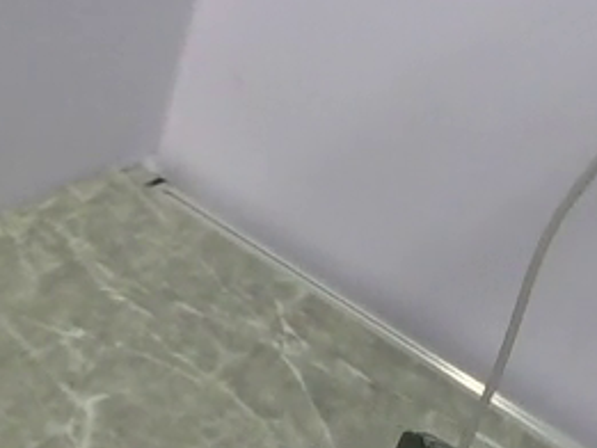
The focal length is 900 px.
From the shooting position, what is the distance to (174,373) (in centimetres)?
62.4

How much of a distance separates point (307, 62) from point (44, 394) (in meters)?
0.38

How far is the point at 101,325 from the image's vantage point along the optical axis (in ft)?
2.10

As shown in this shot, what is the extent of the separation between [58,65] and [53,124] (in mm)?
54

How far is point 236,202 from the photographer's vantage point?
873mm

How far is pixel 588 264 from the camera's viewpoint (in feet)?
2.38

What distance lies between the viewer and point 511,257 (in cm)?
75.4

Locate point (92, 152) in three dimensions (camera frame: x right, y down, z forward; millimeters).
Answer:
(-184, -64, 799)

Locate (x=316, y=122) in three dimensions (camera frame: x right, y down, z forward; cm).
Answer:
(1.3, -8.6, 80.5)

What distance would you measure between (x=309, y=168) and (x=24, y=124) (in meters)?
0.26

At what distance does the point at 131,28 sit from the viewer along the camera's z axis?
0.76 metres

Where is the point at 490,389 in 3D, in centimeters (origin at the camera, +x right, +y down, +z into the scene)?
(15.2, 13.4, 73.5)

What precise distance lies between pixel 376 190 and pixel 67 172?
269 millimetres

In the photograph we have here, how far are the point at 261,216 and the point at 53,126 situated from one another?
0.22m

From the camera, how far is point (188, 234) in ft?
2.56

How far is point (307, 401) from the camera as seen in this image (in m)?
0.65

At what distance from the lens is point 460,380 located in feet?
2.41

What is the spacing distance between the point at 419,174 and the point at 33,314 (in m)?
0.34
